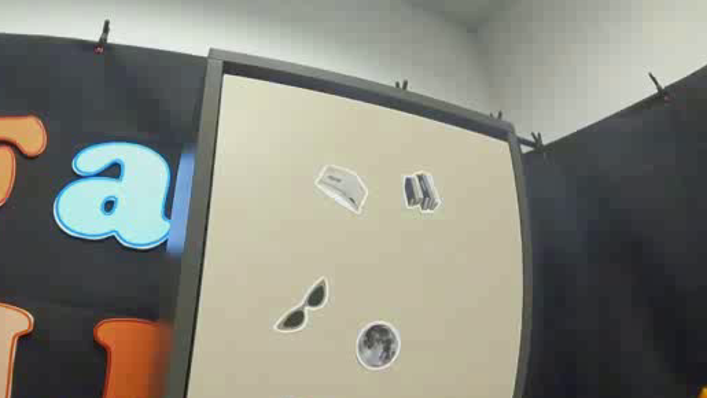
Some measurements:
Q: For this image, determine the depth of the spot at pixel <497, 291>.
[A] 24 centimeters
[B] 44 centimeters
[C] 13 centimeters
A: B
Q: Depth reading at the cabinet @ <346, 360>?
[A] 16 centimeters
[B] 35 centimeters
A: B
Q: How far back from the lens is the spot at pixel <533, 58>?
[A] 452 centimeters
[B] 1985 centimeters
[C] 947 centimeters
[D] 216 centimeters
A: D
Q: Along the optical axis, what's the offset from the spot at pixel <184, 305> to the spot at pixel <380, 210>?
[A] 7 centimeters
[B] 11 centimeters
[C] 19 centimeters
A: B
